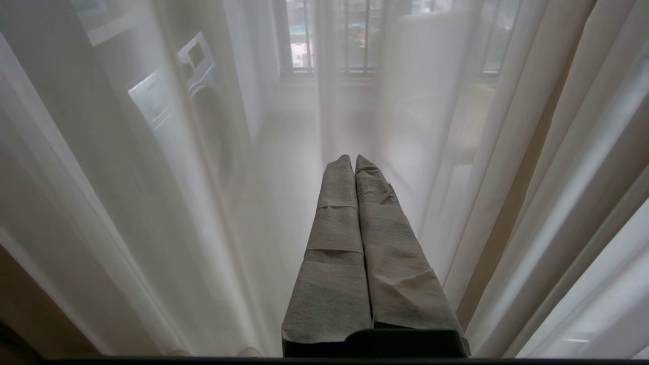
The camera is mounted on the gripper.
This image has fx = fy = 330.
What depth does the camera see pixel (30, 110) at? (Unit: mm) 521
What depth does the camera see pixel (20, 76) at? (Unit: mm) 501
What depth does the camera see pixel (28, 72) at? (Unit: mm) 508
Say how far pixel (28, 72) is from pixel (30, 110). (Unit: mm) 57
